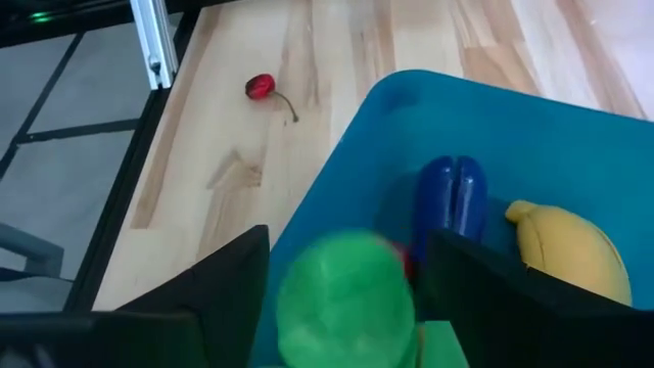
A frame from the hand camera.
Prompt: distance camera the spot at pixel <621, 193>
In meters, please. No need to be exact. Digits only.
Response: 0.13

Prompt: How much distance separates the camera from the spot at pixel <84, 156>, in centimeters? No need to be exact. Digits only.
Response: 150

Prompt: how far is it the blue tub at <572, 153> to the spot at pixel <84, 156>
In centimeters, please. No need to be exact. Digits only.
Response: 182

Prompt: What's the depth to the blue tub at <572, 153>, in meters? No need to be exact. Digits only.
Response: 0.13

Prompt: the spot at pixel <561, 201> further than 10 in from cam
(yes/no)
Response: no

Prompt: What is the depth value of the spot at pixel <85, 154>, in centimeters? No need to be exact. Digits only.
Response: 150

